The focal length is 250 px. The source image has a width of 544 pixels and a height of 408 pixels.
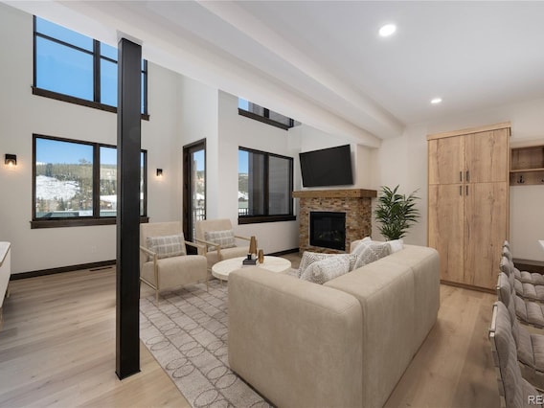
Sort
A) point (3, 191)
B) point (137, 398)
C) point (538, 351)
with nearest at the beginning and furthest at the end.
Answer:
point (538, 351) < point (137, 398) < point (3, 191)

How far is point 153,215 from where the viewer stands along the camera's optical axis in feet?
18.8

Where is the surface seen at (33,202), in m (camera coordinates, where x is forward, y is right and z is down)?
(4.37, -3.92, -0.02)

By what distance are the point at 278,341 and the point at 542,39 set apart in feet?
11.1

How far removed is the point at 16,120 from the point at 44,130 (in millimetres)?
336

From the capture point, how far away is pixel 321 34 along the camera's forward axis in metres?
2.21

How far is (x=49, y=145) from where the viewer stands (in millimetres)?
4570

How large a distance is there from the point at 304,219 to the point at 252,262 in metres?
3.06

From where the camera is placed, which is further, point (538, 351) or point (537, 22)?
point (537, 22)

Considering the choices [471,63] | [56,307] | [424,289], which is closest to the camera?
[424,289]

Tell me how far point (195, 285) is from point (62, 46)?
496 cm

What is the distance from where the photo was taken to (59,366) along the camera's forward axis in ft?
6.75

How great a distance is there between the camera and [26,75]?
4303mm

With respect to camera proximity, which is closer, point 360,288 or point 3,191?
point 360,288

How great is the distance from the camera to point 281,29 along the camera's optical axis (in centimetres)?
215

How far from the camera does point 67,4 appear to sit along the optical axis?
162 cm

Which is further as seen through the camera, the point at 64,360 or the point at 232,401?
the point at 64,360

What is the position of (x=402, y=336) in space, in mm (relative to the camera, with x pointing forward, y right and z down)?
(1690, 898, 906)

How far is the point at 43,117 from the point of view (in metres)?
4.44

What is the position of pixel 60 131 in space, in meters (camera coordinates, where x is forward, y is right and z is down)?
(4.59, -3.65, -1.26)

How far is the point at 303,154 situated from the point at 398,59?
331 centimetres

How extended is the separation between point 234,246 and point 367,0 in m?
3.75

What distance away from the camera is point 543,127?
343 cm
